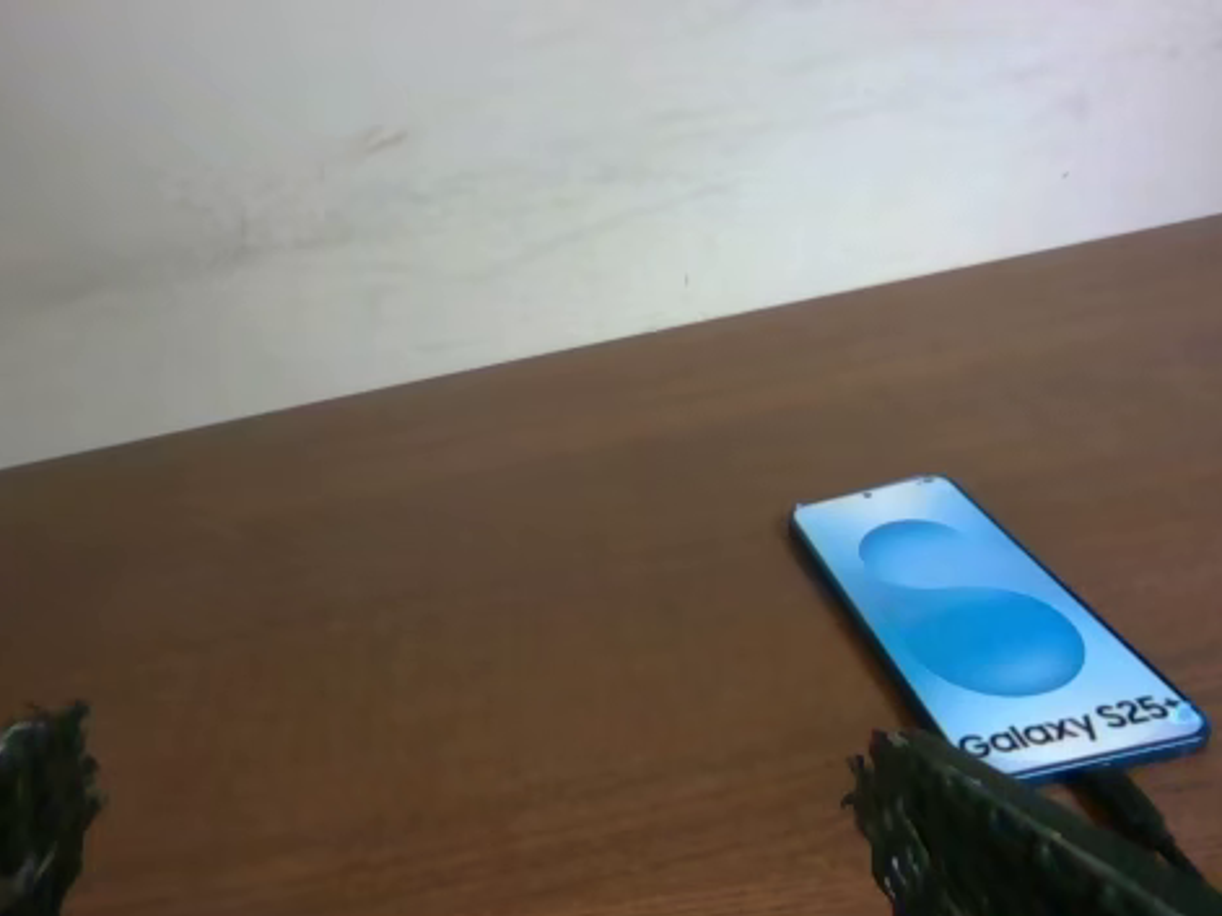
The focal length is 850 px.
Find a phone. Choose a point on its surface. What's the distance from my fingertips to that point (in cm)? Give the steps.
Where the fingertips would meet: pixel (483, 767), depth ~ 9.5 cm
Phone: pixel (1036, 688), depth ~ 27.8 cm
Ahead = object depth - fingertip depth = 27.8 - 9.5 = 18.3 cm
Right of the fingertips ~ 18.2 cm
Down from the fingertips ~ 4.0 cm
Distance = sqrt(ahead**2 + right**2 + down**2) = sqrt(18.3**2 + 18.2**2 + 4.0**2) = 26.1 cm
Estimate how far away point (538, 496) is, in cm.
45.9
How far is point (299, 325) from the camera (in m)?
0.611
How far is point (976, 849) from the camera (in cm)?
7.8
